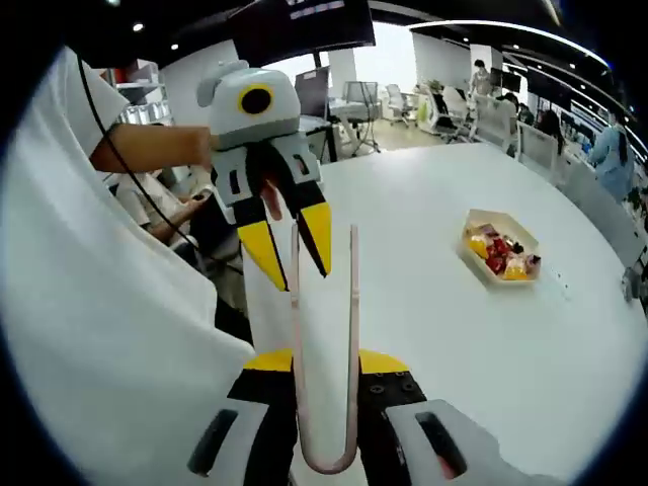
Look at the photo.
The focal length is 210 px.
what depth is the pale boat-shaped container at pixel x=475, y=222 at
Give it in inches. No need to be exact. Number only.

15

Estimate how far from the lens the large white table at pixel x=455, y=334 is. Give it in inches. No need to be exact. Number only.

10

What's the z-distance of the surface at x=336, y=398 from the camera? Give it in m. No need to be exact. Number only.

0.22

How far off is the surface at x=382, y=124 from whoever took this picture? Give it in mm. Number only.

3789

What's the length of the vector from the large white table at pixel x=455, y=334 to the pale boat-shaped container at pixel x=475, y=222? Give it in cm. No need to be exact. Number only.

27

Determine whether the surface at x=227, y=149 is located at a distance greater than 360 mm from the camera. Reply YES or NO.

NO

